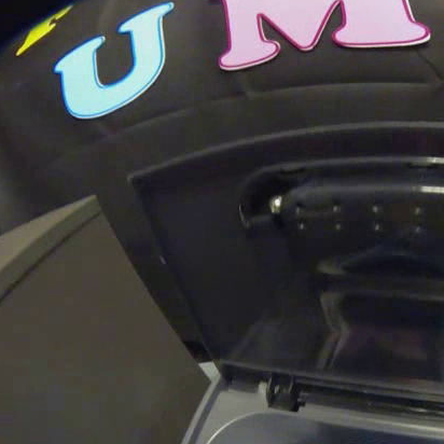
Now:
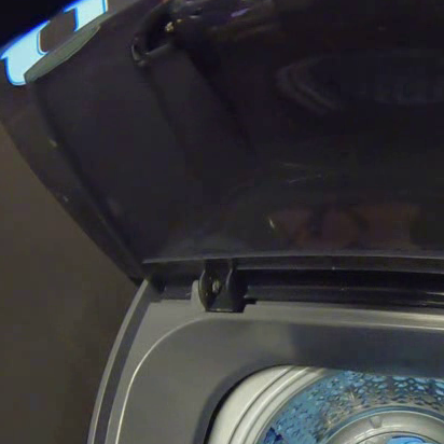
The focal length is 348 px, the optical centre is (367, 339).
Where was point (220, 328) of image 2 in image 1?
[275, 417]
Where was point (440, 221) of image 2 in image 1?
[439, 370]
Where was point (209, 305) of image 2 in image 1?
[271, 403]
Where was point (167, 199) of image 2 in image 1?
[249, 329]
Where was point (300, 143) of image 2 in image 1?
[353, 318]
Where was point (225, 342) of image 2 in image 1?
[276, 425]
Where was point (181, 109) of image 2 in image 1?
[270, 276]
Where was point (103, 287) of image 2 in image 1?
[180, 368]
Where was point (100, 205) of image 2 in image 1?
[189, 316]
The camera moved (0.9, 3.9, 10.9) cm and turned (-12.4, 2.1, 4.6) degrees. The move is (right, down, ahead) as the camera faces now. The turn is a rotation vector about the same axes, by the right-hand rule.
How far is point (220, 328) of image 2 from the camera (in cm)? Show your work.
Match in image 1: (275, 417)
Lens distortion: too large to triangulate
Depth by eye ≈ 26.6 cm
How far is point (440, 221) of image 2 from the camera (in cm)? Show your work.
Match in image 1: (439, 370)
Lens distortion: too large to triangulate
Depth by eye ≈ 18.3 cm
